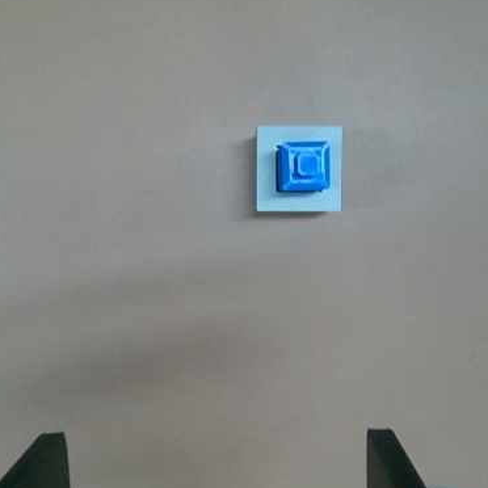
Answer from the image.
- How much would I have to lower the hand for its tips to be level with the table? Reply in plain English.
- The drop is 18.6 inches.
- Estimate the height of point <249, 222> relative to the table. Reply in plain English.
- It's 0.0 inches up.
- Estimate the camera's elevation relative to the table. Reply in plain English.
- The camera is at 24.5 inches.
